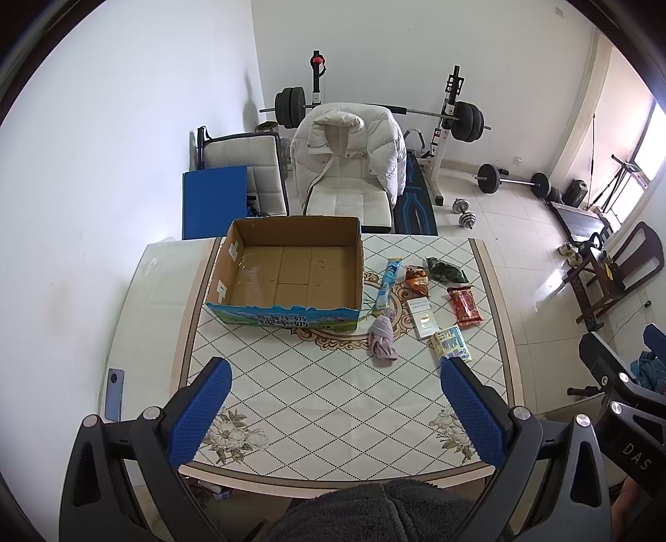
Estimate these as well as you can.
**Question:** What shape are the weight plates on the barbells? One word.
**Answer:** Round

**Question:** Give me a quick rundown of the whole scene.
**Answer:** A table with a patterned cover holds an open cardboard box, several small packages and a bunched-up purple-grey cloth, with two dark gripper arms with blue pads in the foreground. Behind it are padded chairs, one with a white puffy jacket over it, and a barbell on a rack. More weights and a dark wooden chair are on the tiled floor to the right.

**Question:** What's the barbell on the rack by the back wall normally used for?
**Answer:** It's used for weightlifting and strength training.

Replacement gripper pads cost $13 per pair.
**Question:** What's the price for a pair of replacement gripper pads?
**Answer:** $13 per pair

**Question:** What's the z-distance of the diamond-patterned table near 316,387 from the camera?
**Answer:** The diamond-patterned table near 316,387 sits about 52.0 cm away.

